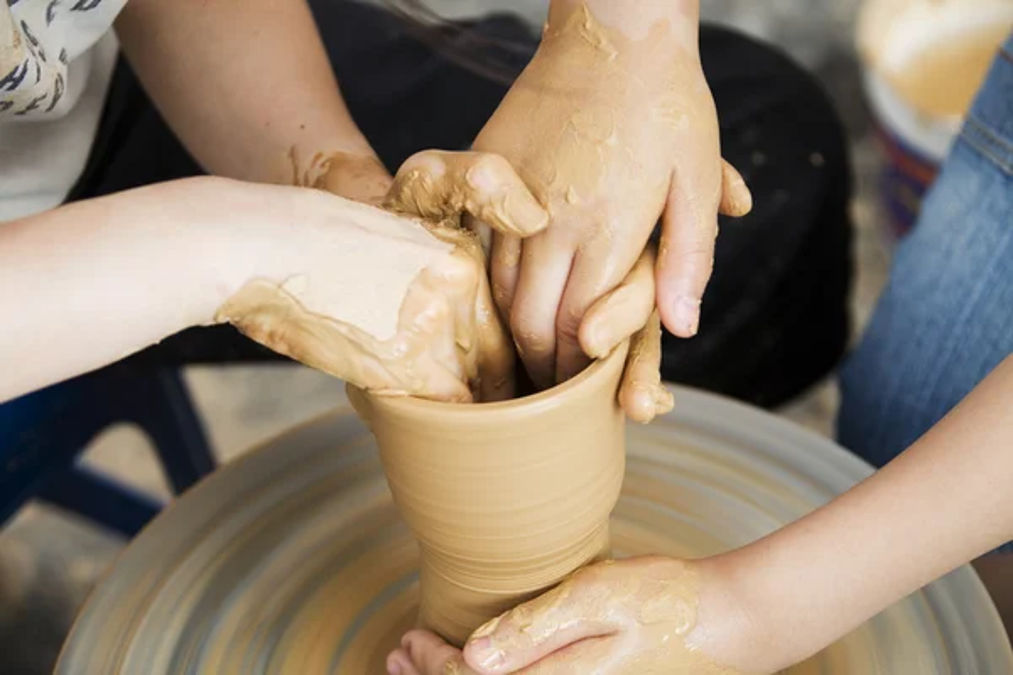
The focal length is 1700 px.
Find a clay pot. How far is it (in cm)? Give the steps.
Position in the image: (503, 490)
Endpoints: (419, 611), (625, 358)
Span in the image = sqrt((625 - 419)^2 + (611 - 358)^2) = 326 px
Real span ≈ 14.5 cm
Distance = focal length * real span / span in the image = 1700 * 14.5 / 326 = 75.6 cm
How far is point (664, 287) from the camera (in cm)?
79.2
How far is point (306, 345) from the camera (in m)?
0.73
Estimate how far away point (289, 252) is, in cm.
71.6
